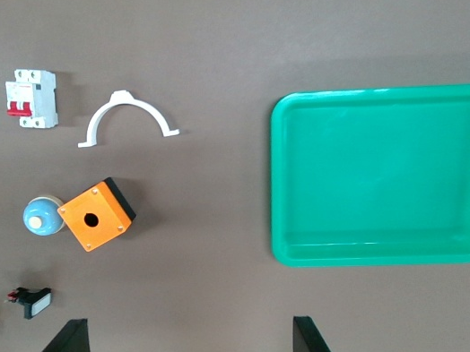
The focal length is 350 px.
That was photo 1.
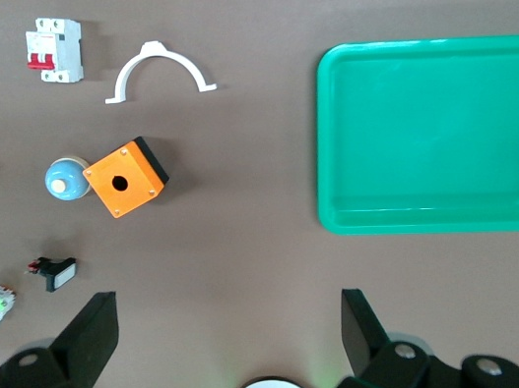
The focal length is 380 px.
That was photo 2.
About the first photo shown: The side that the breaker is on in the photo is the left.
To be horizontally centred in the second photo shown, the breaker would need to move right.
